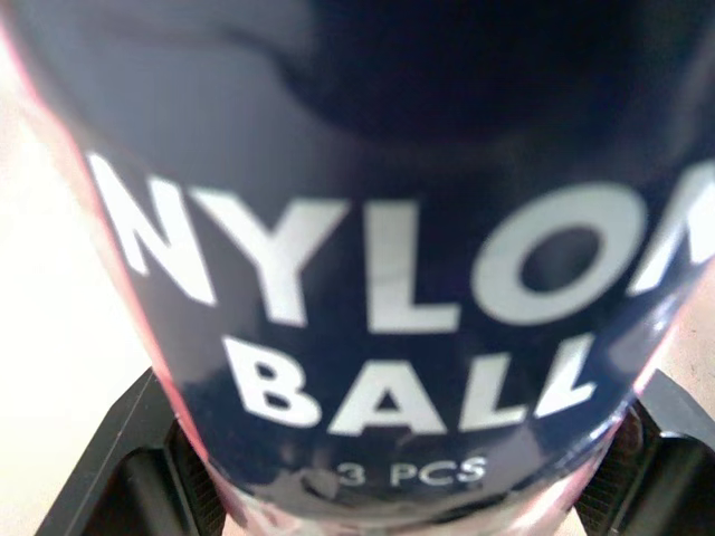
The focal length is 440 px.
| the surface at (x=142, y=115) depth | 0.03 m |
| est. distance the surface at (x=296, y=256) to the surface at (x=98, y=462) | 0.04 m |
| lens-to-surface at (x=642, y=466) distance | 0.06 m |
| the surface at (x=170, y=193) z distance from camera | 0.04 m |
| the surface at (x=641, y=254) depth value | 0.04 m |
| nearer of the surface at (x=296, y=256) and the surface at (x=589, y=497) | The surface at (x=296, y=256) |
| the surface at (x=589, y=497) to the surface at (x=142, y=115) dist | 0.08 m |
